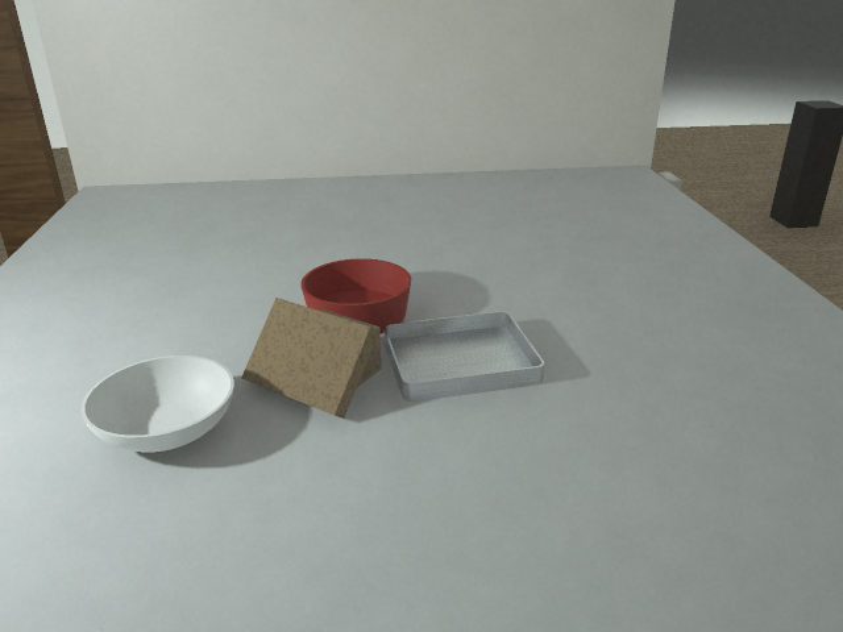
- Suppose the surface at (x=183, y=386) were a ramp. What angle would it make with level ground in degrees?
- 44 deg
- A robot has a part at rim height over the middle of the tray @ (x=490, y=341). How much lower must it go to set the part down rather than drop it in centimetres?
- 2 centimeters
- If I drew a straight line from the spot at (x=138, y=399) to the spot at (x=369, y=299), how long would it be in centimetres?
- 30 centimeters
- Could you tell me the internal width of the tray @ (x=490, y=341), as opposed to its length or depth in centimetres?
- 12 centimeters
